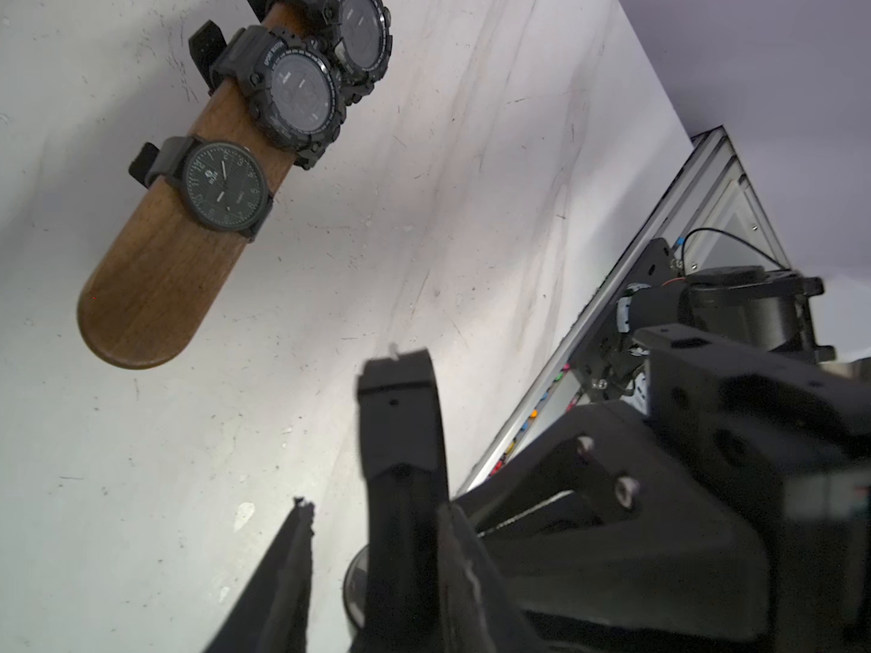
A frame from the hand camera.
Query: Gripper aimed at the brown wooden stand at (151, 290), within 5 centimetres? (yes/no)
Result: no
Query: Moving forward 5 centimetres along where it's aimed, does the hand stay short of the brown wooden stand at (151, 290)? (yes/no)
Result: yes
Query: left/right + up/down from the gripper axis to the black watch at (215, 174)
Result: Shift 79 millimetres to the left and 50 millimetres up.
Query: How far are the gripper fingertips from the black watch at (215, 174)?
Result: Something like 165 millimetres.
